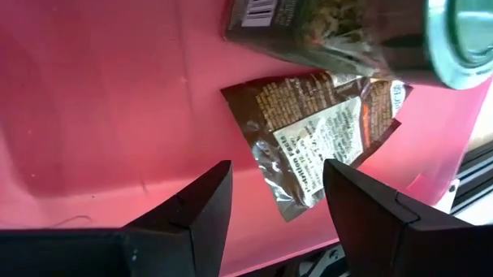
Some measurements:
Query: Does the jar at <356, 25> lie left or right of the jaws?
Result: right
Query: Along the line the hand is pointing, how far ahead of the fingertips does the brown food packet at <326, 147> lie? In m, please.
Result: 0.052 m
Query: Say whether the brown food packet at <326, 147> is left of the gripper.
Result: nope
